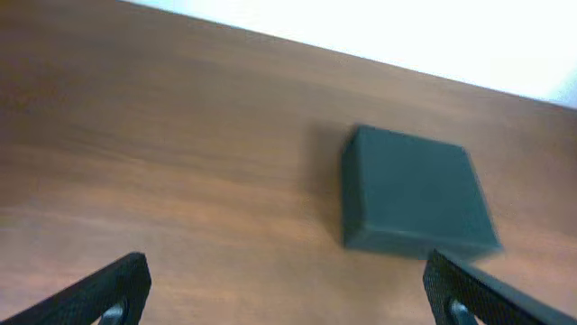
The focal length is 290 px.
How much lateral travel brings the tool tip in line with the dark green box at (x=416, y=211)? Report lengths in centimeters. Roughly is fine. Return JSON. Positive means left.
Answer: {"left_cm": -17}
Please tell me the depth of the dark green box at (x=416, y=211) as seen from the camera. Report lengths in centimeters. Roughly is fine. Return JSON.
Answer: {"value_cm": 40}
